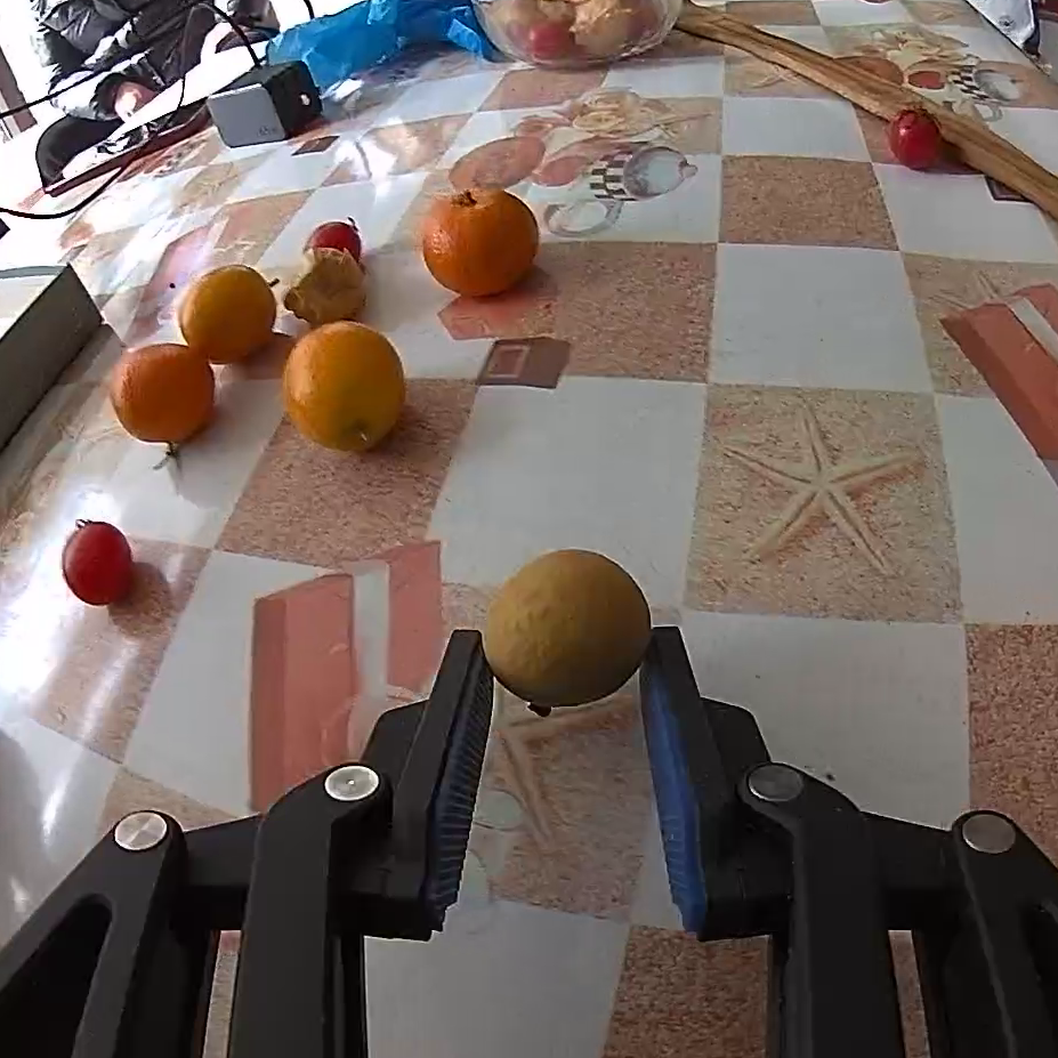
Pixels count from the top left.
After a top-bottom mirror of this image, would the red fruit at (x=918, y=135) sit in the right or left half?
right
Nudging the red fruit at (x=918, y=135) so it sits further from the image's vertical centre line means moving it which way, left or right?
right
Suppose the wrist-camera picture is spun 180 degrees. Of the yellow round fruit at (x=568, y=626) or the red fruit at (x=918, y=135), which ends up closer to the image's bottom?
the red fruit
